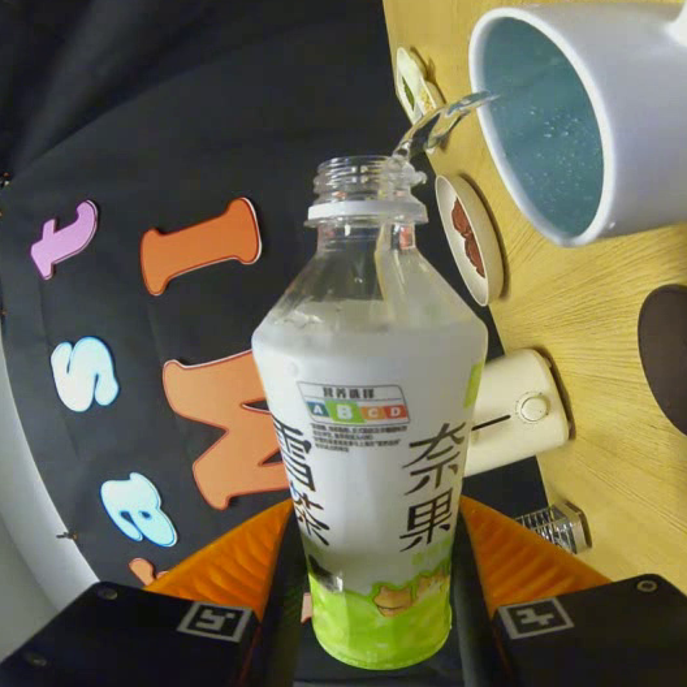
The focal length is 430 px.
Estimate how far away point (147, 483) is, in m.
0.768
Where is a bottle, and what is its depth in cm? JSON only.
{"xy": [374, 407], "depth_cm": 8.5}
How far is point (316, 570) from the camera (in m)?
0.108
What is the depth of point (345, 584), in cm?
10.3
